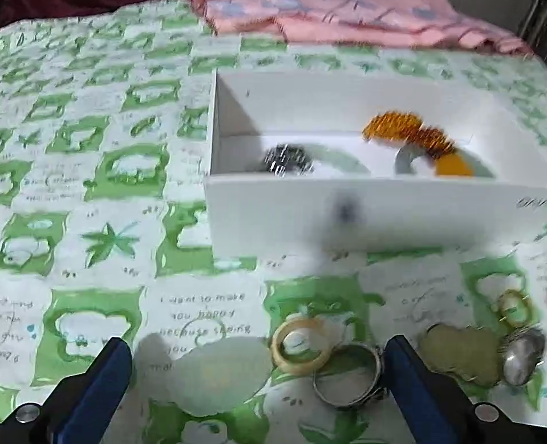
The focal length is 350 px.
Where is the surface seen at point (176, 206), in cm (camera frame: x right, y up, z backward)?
(-4.8, 0.8, -17.0)

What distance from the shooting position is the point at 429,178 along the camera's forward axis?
0.418 ft

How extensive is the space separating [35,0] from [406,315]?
0.662m

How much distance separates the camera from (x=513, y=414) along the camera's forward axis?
0.342 ft

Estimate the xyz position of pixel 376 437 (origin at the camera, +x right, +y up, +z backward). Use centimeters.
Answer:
(3.7, -7.4, -10.2)

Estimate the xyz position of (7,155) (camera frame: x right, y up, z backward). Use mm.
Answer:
(-192, 53, -198)

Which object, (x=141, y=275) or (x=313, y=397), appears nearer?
(x=313, y=397)

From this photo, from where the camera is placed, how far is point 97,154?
196 millimetres

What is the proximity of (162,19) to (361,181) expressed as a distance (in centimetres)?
39.6

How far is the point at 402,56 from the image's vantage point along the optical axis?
0.333 metres

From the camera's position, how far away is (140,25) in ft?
1.215

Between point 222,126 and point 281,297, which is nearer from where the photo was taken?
point 281,297

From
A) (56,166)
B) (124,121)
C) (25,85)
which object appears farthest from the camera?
(25,85)

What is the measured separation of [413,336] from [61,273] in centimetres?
15.5

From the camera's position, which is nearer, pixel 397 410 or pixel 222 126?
pixel 397 410

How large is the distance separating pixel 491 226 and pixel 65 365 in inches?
8.00

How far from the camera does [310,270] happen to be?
15.0 centimetres

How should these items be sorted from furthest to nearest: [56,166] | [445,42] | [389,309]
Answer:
[445,42] > [56,166] > [389,309]

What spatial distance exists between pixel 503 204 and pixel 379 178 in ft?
0.239

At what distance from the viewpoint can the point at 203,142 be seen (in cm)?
20.6

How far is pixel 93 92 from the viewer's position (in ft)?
0.832

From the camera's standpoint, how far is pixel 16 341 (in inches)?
4.41
